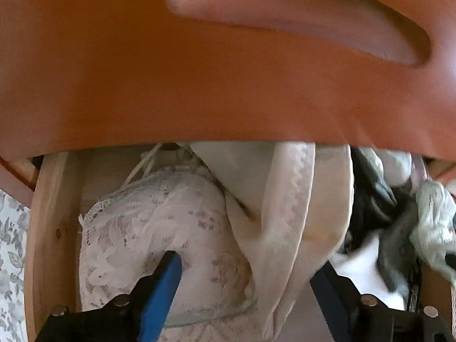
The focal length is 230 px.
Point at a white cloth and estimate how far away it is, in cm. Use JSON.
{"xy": [288, 196], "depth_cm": 11.5}
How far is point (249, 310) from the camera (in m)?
0.132
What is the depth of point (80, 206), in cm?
18.5
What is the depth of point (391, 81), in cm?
7.7
